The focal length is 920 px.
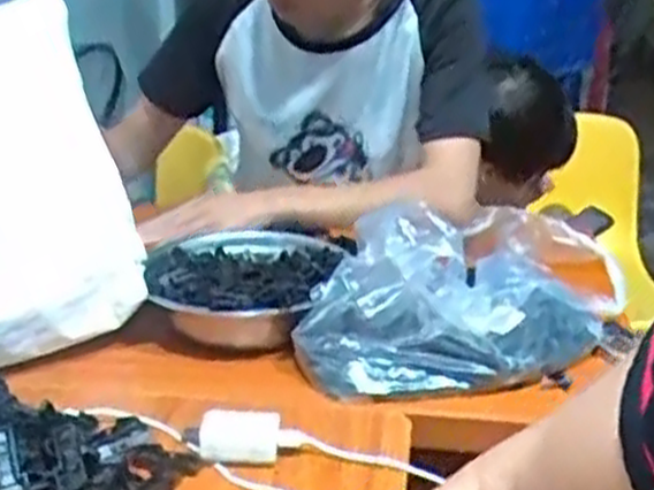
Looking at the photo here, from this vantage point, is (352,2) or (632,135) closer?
(352,2)

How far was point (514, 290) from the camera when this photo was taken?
2.720 feet

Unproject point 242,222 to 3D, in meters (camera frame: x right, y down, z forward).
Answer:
(-0.095, -0.025, 1.030)

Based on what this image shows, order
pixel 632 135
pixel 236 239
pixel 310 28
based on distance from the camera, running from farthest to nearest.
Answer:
pixel 632 135
pixel 310 28
pixel 236 239

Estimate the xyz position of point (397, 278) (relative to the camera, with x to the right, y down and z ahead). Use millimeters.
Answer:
(59, 28, 771)

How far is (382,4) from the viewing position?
111.4 centimetres

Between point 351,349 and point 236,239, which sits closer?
point 351,349

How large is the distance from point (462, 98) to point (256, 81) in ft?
0.92

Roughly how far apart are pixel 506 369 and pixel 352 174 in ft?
1.71

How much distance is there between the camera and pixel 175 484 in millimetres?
626

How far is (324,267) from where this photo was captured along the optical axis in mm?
849

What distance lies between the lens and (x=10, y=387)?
0.74 meters

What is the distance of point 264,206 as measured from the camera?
1069 mm

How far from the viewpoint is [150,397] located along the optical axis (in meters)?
0.74

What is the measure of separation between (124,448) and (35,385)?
0.14 meters

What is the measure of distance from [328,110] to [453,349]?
51.1 centimetres

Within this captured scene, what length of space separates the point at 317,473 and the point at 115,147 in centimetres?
59.2

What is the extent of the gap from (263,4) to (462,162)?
1.164ft

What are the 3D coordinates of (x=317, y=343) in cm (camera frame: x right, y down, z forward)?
(-0.8, 8.2, 76.7)

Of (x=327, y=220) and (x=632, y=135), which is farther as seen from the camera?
(x=632, y=135)

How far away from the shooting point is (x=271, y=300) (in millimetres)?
792

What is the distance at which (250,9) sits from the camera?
48.30 inches

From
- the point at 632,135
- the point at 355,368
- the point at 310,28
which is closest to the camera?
the point at 355,368
